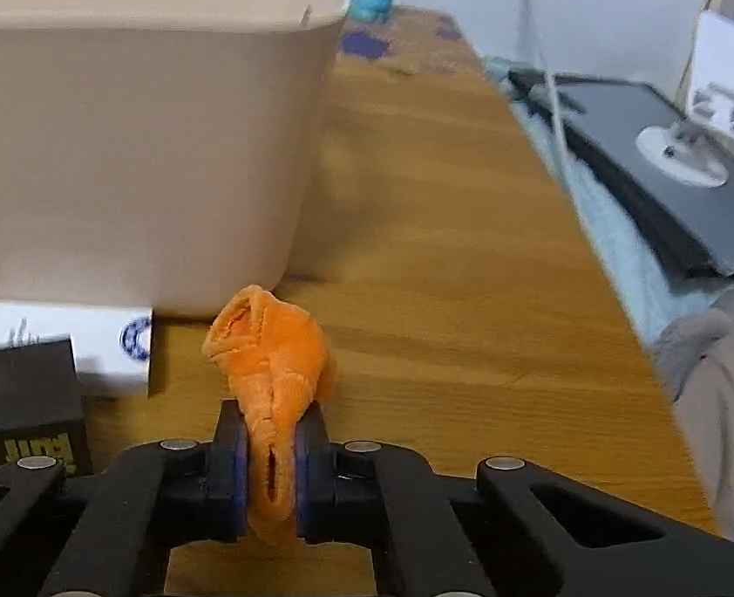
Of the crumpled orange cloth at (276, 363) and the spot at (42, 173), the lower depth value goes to the crumpled orange cloth at (276, 363).
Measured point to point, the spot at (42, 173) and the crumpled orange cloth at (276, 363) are 10cm apart.
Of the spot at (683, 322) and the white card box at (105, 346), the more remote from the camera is the spot at (683, 322).
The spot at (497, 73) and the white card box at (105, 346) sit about 58cm from each other.
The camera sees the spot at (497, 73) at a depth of 67cm.
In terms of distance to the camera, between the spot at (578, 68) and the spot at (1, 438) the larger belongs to the spot at (578, 68).
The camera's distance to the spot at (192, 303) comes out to 22cm.
